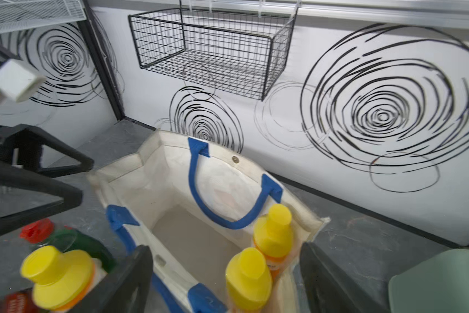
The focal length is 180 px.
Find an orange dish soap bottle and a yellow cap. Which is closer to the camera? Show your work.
Orange dish soap bottle: pixel (272, 229), depth: about 22.6 cm
Yellow cap: pixel (59, 273), depth: about 19.6 cm
Compare the depths: 19.6 < 22.6
Answer: yellow cap
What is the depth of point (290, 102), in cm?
47.6
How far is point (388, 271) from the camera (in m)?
0.397
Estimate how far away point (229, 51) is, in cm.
45.2
